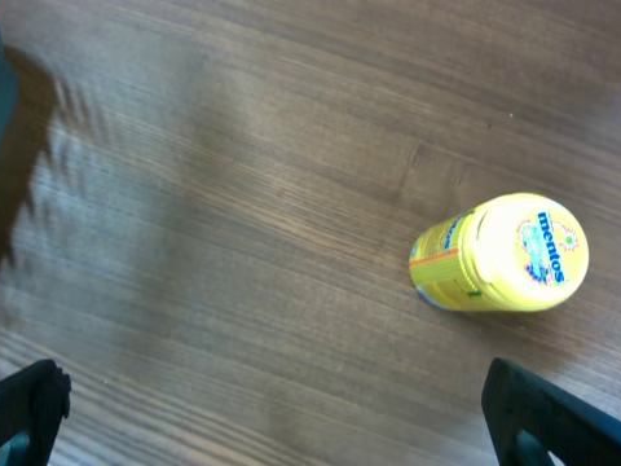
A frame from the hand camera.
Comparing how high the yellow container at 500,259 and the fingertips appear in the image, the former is higher.
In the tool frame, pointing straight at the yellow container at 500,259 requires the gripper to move down.
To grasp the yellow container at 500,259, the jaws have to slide right.
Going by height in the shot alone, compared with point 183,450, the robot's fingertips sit higher.
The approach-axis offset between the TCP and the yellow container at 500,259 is 9.4 centimeters.
